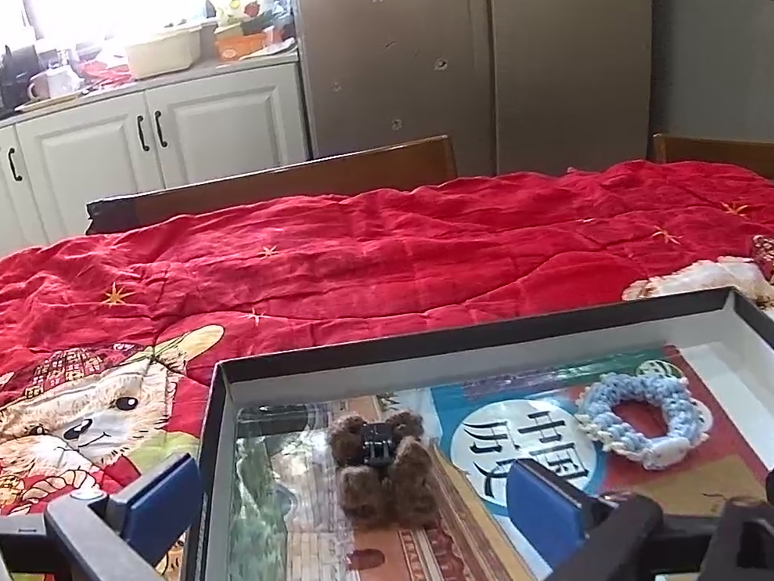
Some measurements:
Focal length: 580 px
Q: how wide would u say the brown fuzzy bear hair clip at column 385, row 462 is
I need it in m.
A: 0.040 m
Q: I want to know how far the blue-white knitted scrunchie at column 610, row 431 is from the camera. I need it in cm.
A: It's about 25.2 cm away.
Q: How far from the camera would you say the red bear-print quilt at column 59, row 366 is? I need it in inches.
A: 14.7 in, roughly.
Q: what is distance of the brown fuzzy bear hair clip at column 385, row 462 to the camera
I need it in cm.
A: Its depth is about 23.4 cm.
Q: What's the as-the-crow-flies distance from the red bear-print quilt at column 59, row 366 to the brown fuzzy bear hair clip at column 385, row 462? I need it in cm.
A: My estimate is 26.5 cm.
